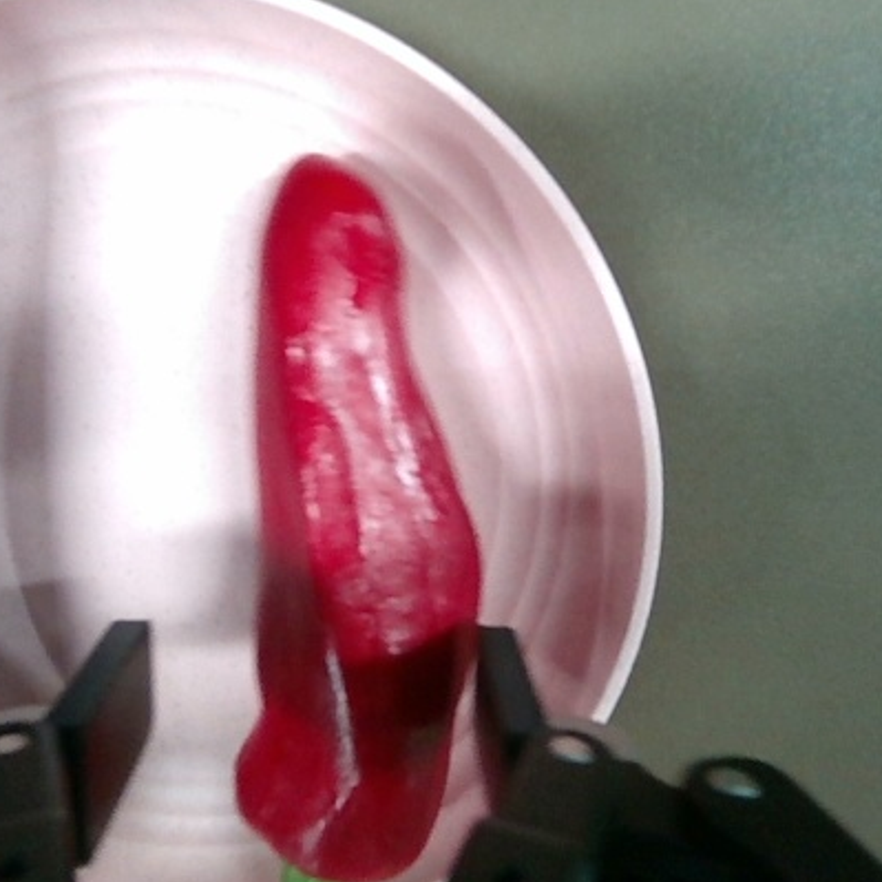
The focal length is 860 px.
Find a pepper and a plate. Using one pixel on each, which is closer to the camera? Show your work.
Pepper: pixel (370, 553), depth ≈ 14.6 cm
Plate: pixel (124, 111), depth ≈ 17.3 cm
Depths: 14.6 < 17.3
Closer to the camera: pepper
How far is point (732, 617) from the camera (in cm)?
18.9
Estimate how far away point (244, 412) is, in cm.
18.5
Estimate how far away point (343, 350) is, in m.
0.146
